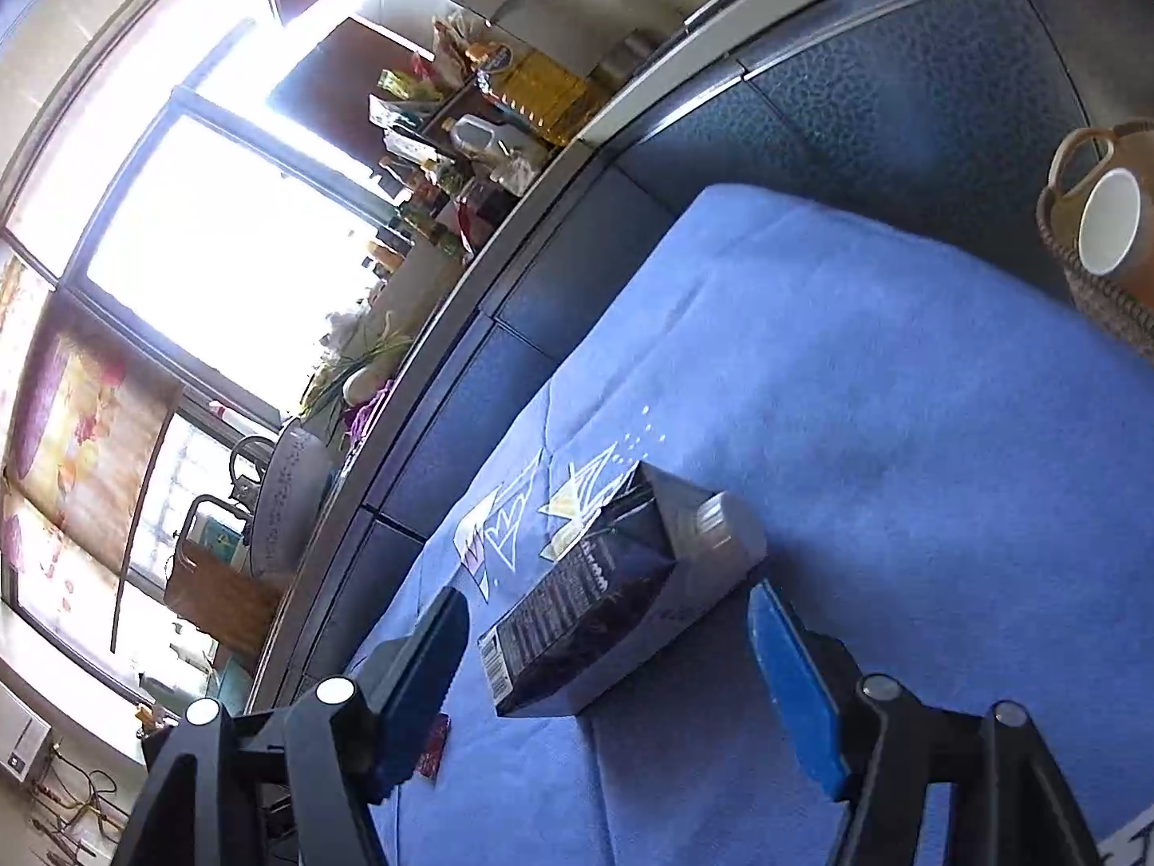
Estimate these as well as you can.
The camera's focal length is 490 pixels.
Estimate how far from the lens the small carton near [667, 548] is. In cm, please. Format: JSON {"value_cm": 15.5}
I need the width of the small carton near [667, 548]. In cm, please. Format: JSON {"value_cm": 5.2}
